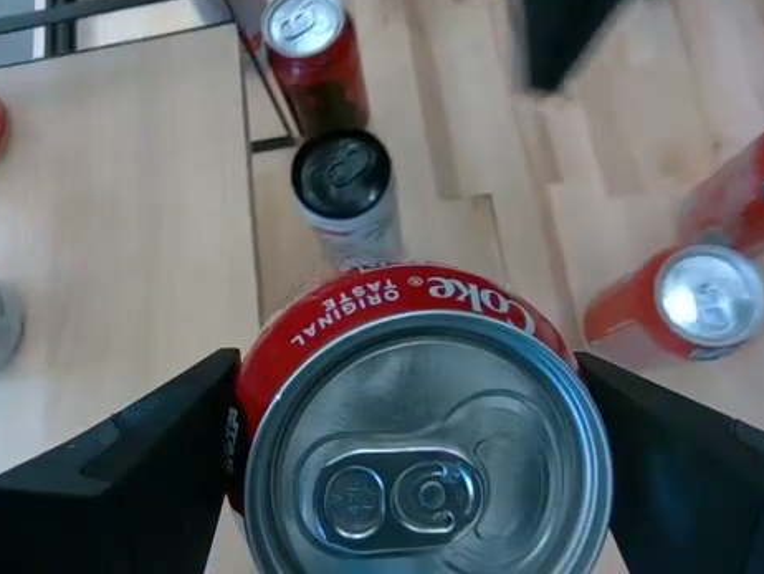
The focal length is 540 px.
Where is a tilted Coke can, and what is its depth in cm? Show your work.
Position in the image: (414, 412)
Edges: (247, 419), (601, 419)
Size in pixels = 601 - 247 = 354 px
True size ≈ 5.2 cm
Distance = focal length × true size / size in pixels = 540 × 5.2 / 354 = 7.9 cm
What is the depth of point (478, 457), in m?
0.076
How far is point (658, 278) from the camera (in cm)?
28.6
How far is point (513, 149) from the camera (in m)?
0.440
